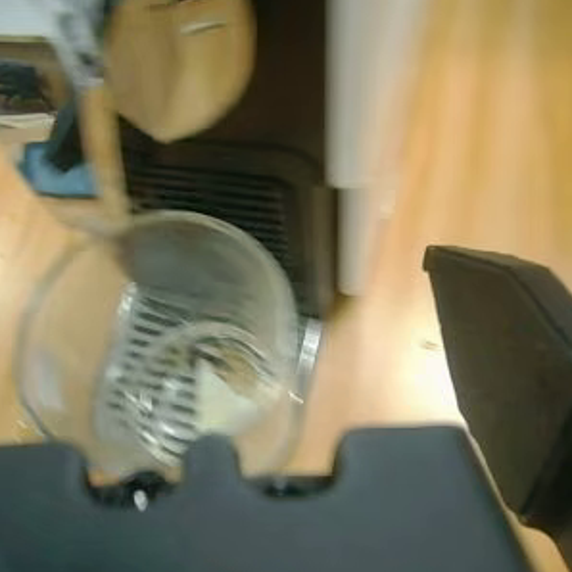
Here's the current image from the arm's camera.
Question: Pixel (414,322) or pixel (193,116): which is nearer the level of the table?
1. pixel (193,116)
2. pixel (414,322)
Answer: 2

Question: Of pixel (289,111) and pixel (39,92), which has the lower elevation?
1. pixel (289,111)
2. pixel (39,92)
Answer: 1

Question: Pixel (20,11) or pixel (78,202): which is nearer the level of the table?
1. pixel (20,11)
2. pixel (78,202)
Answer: 2

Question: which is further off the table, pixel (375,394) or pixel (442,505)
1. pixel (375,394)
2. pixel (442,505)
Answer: 2

